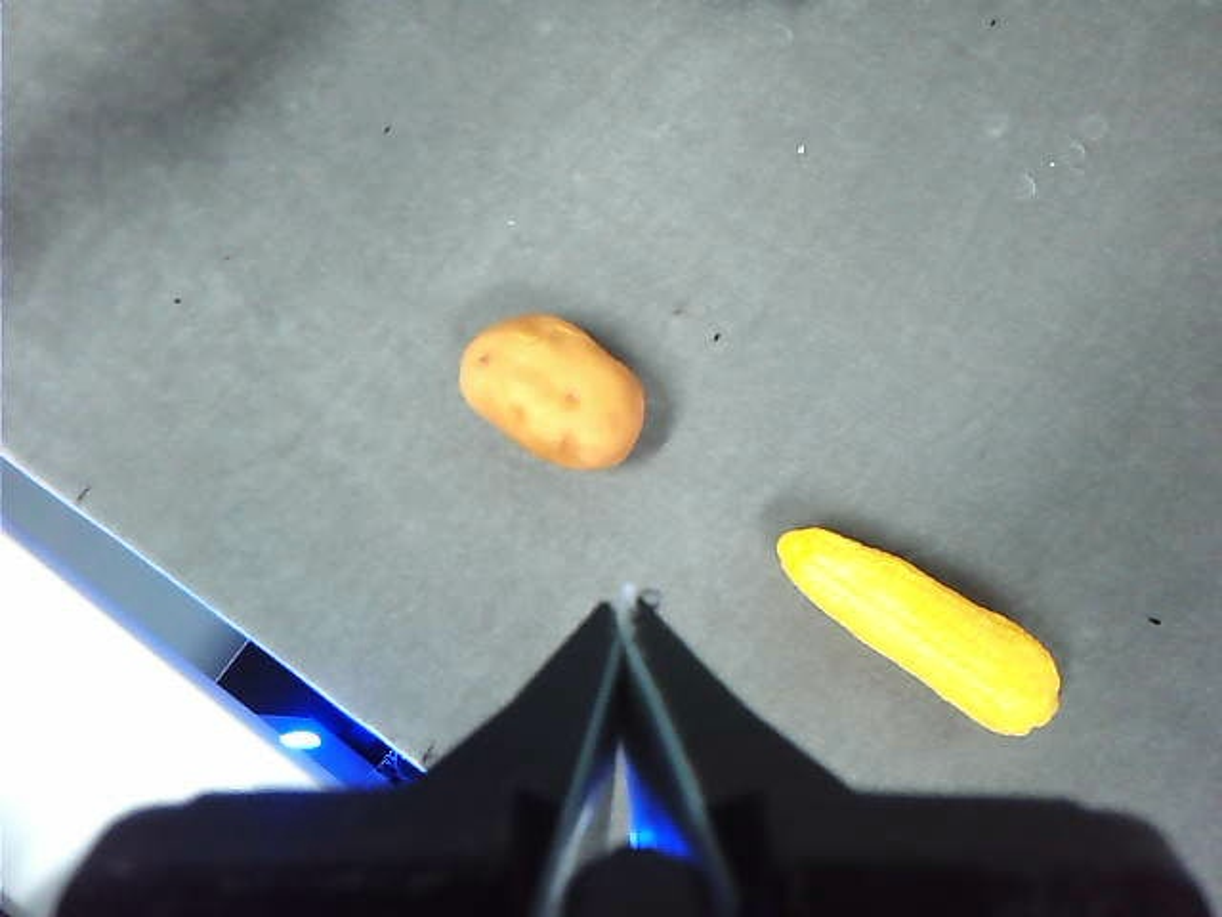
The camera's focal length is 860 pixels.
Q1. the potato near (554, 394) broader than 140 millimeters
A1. no

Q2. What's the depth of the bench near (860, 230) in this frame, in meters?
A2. 0.453 meters

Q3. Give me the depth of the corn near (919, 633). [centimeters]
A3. 37.1 centimeters

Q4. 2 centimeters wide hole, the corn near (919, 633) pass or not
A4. no

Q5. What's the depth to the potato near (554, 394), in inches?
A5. 15.1 inches

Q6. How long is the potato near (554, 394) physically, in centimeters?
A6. 9.0 centimeters

